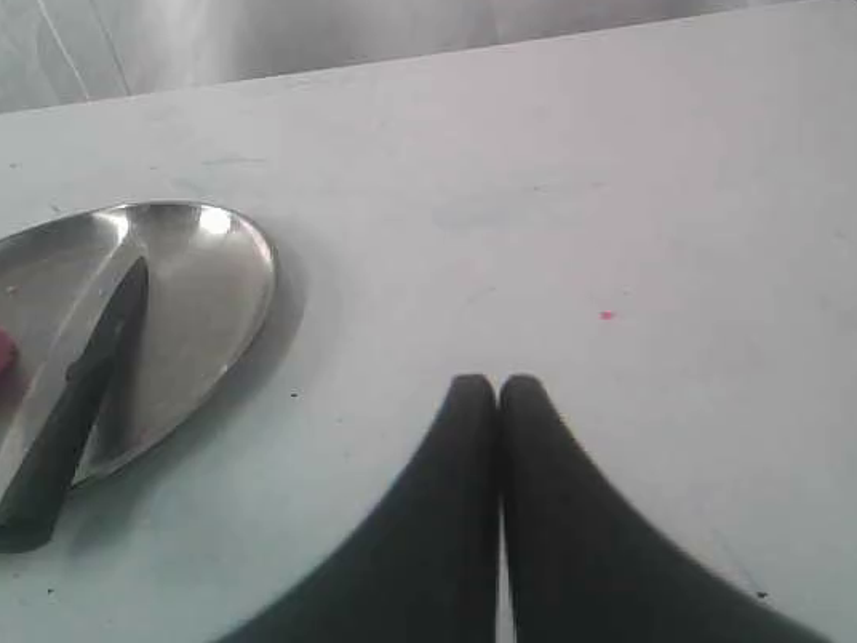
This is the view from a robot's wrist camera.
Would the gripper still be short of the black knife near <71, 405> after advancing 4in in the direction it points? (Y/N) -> Y
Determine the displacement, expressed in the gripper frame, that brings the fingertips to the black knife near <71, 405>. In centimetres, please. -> 19.4 left; 14.2 down; 22.6 forward
